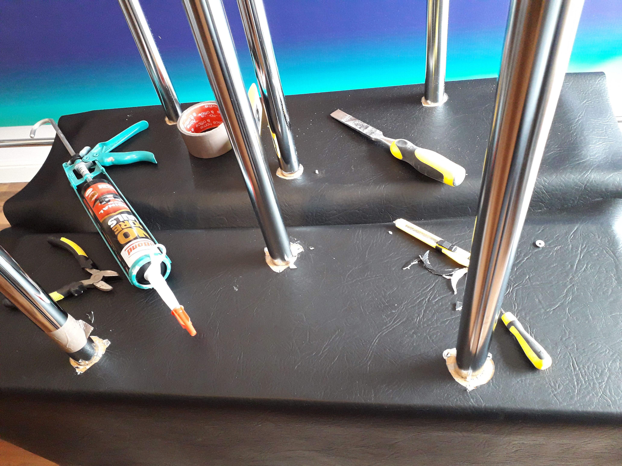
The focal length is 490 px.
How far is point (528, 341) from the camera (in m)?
0.528
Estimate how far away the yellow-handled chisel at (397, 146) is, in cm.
74.7
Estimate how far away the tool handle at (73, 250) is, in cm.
73.4
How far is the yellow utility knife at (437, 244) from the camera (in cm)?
64.3
